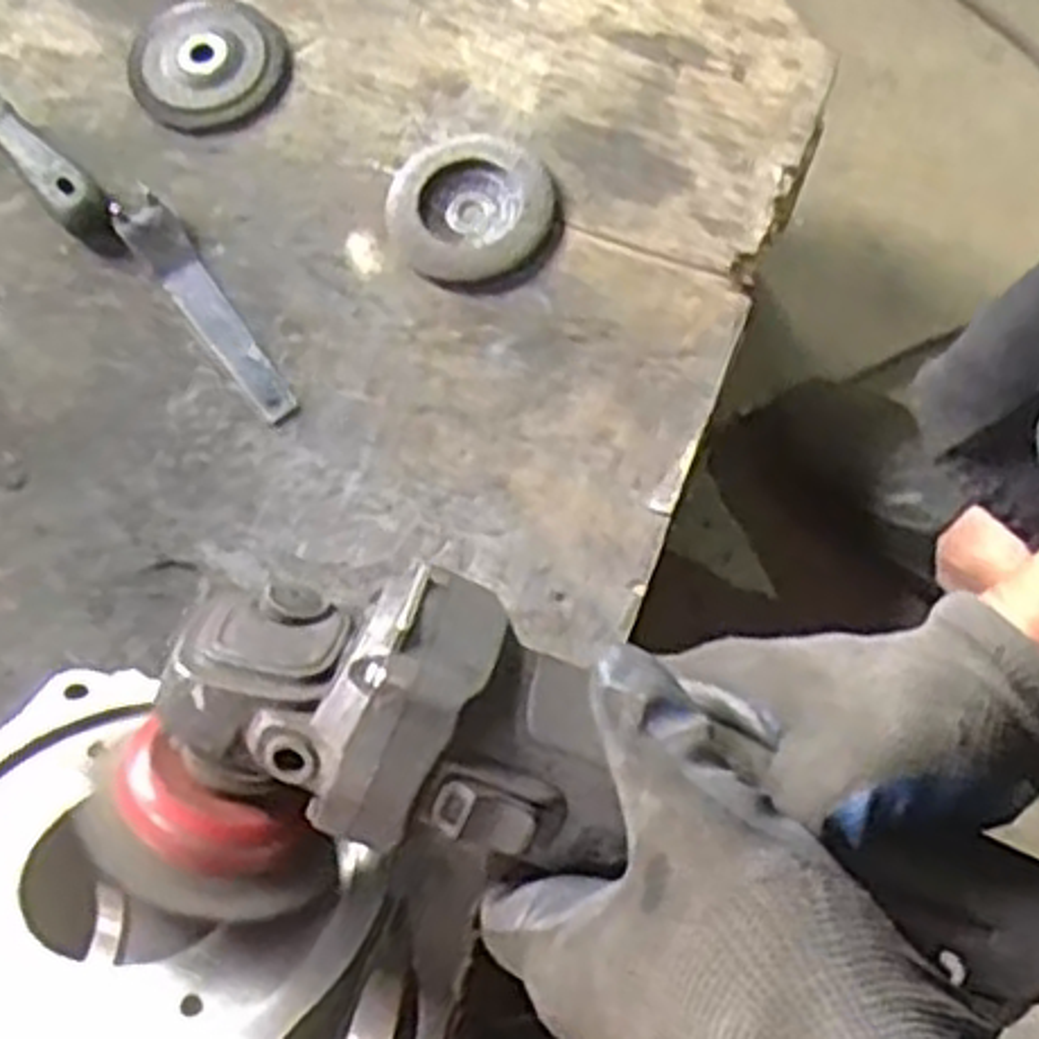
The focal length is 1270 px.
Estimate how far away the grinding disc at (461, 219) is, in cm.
73.7
